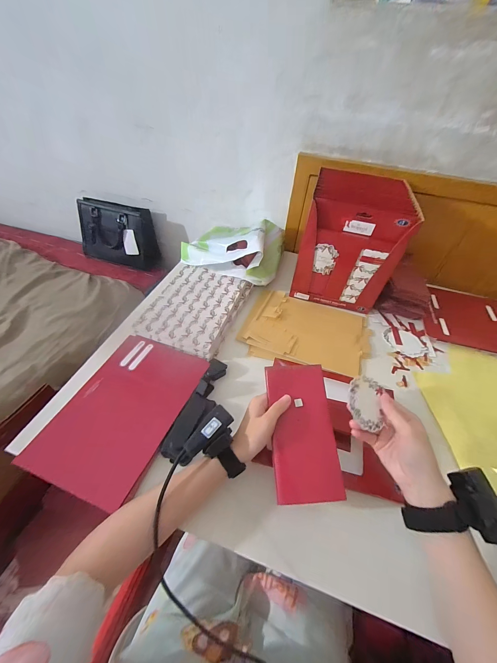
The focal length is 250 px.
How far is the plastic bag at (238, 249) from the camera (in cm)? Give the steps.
Endpoints: (181, 242), (276, 271)
True span ≈ 26.7 cm
Span in the image = √((276 − 181)² + (271 − 242)²) = 99 px
Distance = focal length × true span ÷ span in the image = 250 × 26.7 ÷ 99 = 67.4 cm
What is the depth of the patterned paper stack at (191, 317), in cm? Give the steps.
Endpoints: (131, 332), (251, 285)
True span ≈ 30.0 cm
Span in the image = √((251 − 131)² + (332 − 285)²) = 129 px
Distance = focal length × true span ÷ span in the image = 250 × 30.0 ÷ 129 = 58.1 cm
